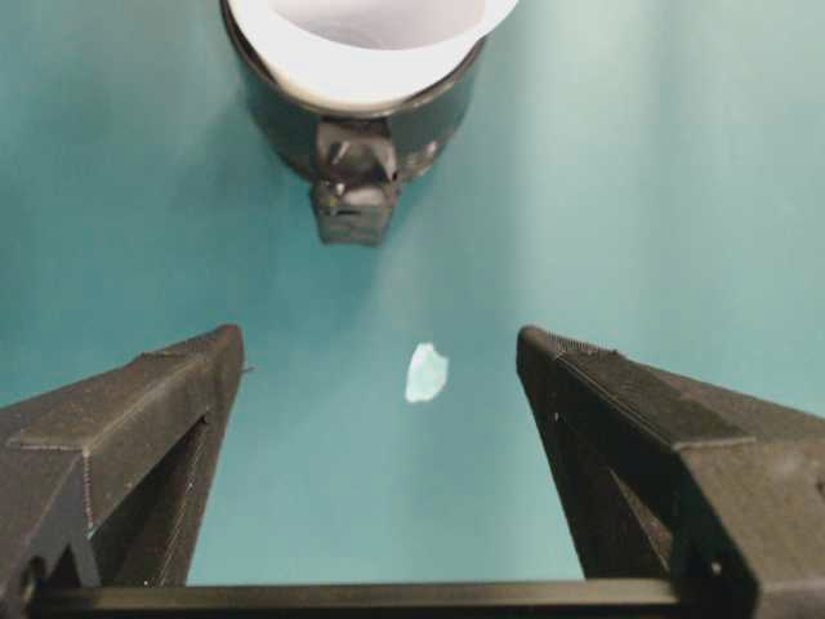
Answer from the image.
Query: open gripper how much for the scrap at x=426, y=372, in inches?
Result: 0.5 in wide.
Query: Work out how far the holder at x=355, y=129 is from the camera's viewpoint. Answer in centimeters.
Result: Estimated at 20.9 cm.
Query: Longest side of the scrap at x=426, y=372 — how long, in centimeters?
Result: Looks like 1.9 cm.
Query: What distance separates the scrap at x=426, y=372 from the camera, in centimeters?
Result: 25.9 cm from the camera.
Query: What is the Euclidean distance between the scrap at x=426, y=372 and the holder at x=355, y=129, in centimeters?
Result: Roughly 8.5 cm.
